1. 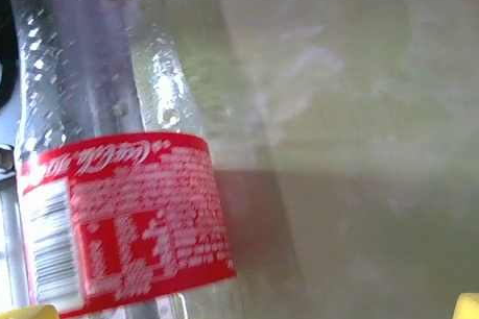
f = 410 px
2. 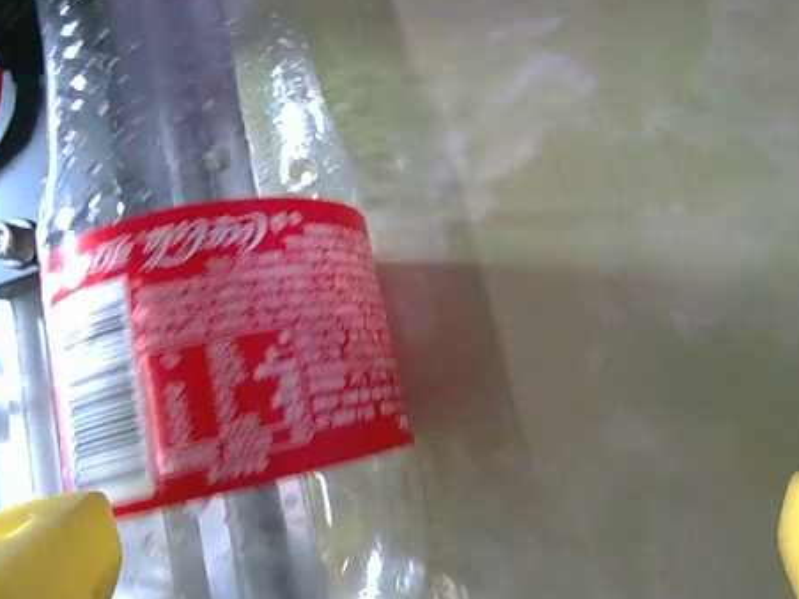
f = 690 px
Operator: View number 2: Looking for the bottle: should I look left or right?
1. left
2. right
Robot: 1. left
